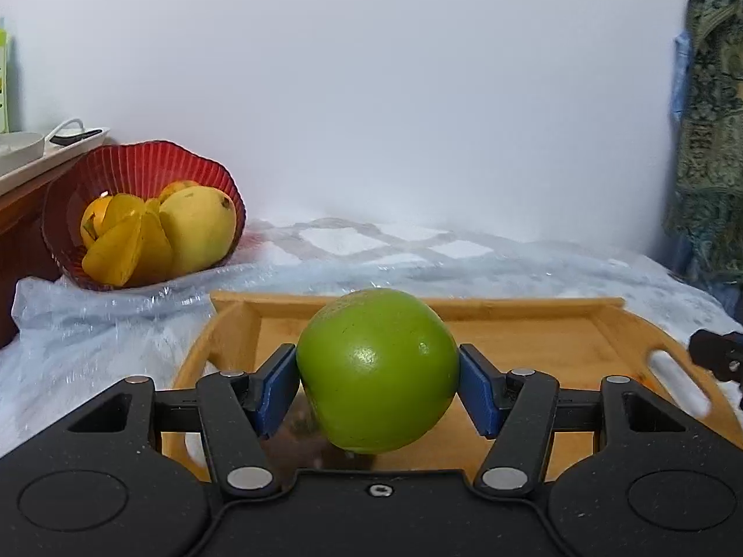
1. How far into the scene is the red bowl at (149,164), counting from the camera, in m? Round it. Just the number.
0.46
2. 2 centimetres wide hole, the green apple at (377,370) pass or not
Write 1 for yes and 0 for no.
0
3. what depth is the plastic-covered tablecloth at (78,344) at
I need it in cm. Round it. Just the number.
28
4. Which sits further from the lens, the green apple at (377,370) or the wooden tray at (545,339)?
wooden tray
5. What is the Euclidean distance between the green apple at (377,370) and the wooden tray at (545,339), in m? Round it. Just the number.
0.27
